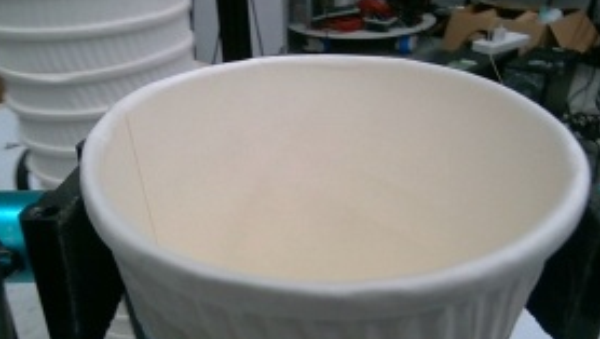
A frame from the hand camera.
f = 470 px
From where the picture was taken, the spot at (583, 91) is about 2.2 metres away.
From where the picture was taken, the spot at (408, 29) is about 3.0 metres away.
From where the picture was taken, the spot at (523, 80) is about 1.6 metres away.
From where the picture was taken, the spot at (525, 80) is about 1.6 metres away.
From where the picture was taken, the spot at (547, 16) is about 2.4 metres away.
